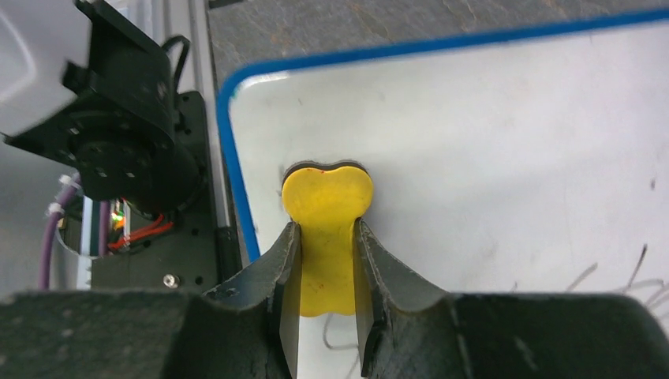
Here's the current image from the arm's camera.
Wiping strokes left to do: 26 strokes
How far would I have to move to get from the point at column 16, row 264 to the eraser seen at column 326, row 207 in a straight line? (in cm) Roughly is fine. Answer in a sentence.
I'd say 30 cm.
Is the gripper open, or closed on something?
Closed on something
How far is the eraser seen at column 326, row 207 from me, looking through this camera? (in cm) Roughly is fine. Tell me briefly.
14 cm.
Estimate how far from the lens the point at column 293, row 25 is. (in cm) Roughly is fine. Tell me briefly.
38 cm from the camera.
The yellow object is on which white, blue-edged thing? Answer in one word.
Whiteboard
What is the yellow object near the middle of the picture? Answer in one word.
Eraser
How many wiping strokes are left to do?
26 strokes
